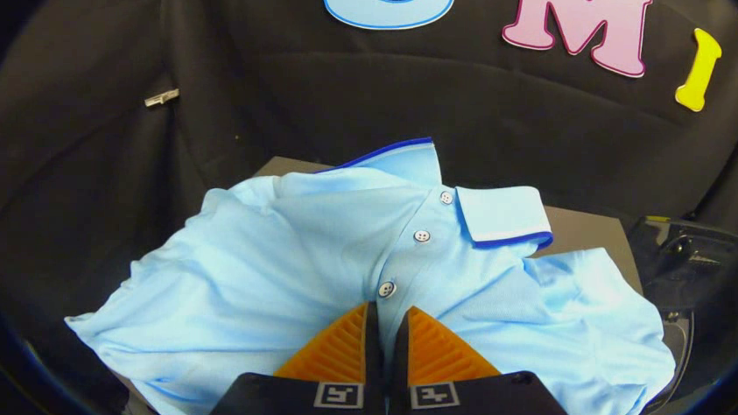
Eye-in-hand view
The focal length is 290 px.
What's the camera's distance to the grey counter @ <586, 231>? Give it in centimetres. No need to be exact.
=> roughly 21 cm
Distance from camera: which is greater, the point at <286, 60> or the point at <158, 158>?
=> the point at <158, 158>
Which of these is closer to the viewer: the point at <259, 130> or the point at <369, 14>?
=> the point at <369, 14>
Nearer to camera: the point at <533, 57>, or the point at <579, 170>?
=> the point at <533, 57>
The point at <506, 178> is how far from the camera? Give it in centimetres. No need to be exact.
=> roughly 73 cm
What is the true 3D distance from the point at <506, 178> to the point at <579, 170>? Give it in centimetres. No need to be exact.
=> roughly 22 cm
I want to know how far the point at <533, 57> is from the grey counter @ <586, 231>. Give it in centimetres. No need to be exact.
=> roughly 50 cm
